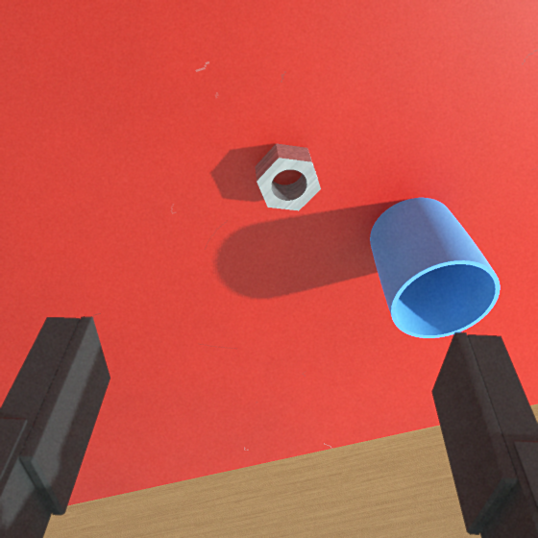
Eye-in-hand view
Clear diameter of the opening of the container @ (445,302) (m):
0.034
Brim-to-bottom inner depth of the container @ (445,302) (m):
0.035
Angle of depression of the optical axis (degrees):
49
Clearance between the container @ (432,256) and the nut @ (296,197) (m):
0.032
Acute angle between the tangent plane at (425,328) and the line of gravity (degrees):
1
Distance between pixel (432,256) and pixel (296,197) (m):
0.049
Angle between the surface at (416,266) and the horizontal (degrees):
90
